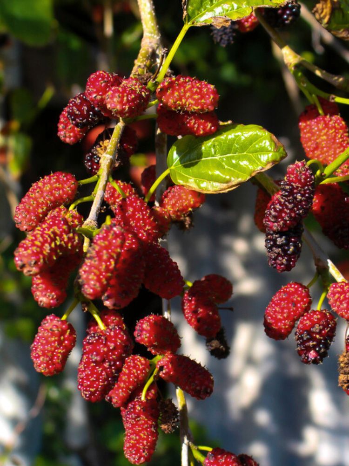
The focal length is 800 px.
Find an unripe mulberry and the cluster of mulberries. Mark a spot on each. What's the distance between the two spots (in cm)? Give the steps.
Unripe mulberry: at (126, 274), depth: about 25.4 cm
Cluster of mulberries: at (49, 237), depth: about 25.1 cm
Difference across the image: about 2.7 cm
Depth difference = 25.4 - 25.1 = 0.3 cm
Total distance = sqrt(difference across the image^2 + depth difference^2) = sqrt(2.7^2 + 0.3^2) = 2.7 cm
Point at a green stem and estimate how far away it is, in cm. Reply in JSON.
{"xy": [172, 53], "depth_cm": 29.3}
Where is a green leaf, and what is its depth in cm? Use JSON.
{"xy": [224, 158], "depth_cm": 29.9}
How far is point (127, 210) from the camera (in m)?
0.28
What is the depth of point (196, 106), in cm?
29.1
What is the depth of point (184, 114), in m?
0.30
